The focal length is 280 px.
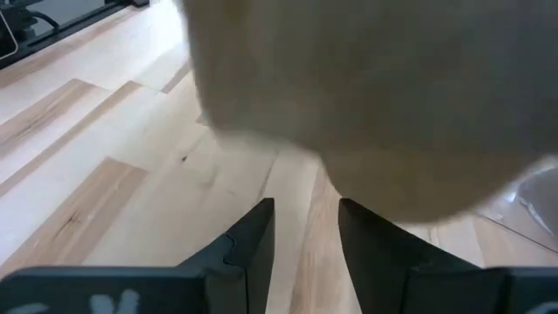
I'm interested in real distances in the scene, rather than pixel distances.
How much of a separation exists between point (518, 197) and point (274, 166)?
310 mm

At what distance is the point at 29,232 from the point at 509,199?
46.7cm

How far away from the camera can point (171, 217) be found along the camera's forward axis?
216 mm

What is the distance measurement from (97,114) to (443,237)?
34.9 centimetres

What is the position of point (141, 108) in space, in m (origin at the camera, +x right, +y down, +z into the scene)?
(-0.137, -0.049, 0.282)

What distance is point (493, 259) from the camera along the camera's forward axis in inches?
10.60

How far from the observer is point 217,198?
23.7cm

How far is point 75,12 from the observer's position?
362 mm

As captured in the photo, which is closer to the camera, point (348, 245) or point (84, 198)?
point (348, 245)

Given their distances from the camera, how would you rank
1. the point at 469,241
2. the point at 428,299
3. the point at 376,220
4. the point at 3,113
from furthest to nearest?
1. the point at 469,241
2. the point at 3,113
3. the point at 376,220
4. the point at 428,299

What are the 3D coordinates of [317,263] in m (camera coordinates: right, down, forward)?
(0.030, 0.084, 0.221)

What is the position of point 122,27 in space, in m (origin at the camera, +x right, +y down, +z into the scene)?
(-0.204, -0.169, 0.368)

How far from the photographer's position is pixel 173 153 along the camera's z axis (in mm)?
256

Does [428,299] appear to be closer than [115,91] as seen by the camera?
Yes

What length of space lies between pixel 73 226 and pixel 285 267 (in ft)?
0.498

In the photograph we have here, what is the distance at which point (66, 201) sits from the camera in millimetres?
203

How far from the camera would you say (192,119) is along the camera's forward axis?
0.291m

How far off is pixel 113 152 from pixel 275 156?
0.144m

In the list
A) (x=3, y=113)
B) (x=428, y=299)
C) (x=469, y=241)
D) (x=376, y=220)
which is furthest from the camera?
(x=469, y=241)

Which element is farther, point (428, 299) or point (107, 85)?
point (107, 85)

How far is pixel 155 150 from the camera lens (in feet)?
0.829

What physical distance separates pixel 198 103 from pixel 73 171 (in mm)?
135

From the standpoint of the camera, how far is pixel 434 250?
6.5cm
